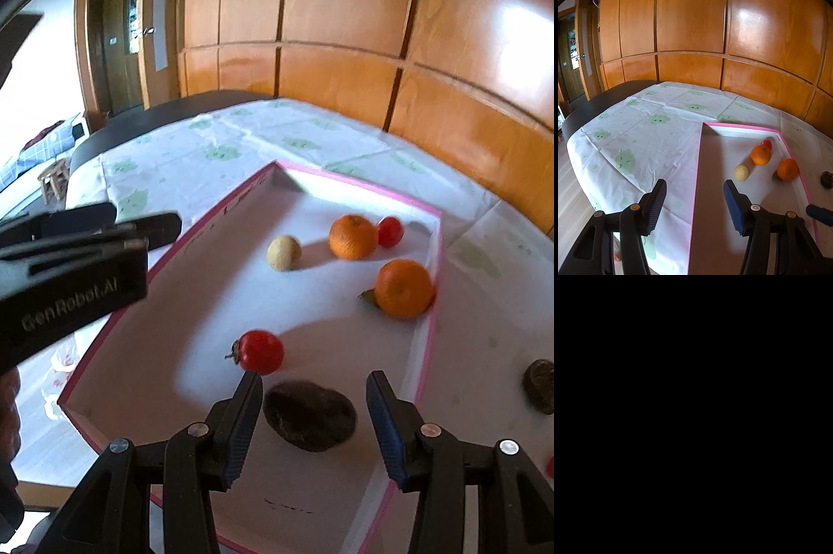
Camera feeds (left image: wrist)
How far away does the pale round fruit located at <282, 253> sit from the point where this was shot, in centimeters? 20
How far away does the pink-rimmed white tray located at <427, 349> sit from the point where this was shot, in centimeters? 15
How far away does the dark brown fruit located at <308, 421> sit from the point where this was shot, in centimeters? 12
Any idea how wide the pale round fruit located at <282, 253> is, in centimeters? 2
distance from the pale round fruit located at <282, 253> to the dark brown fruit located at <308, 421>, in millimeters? 120
